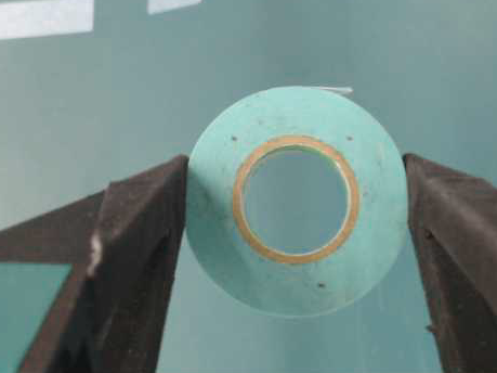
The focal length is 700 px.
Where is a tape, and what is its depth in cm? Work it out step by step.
Location: (322, 280)
Edge pixels: (296, 87), (296, 316)
Span in pixels = 316 - 87 = 229 px
Physical span ≈ 5.3 cm
Depth = focal length · physical span / span in pixels = 700 · 5.3 / 229 = 16.2 cm
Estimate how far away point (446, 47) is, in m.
0.297
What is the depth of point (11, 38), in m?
0.318
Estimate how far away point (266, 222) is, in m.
0.284
